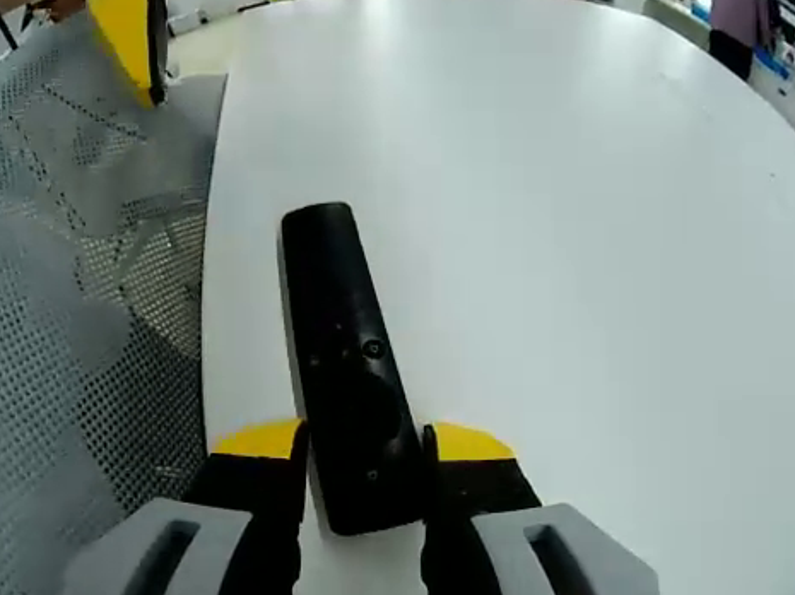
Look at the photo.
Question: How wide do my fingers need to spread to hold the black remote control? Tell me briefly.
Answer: Approximately 3.6 cm.

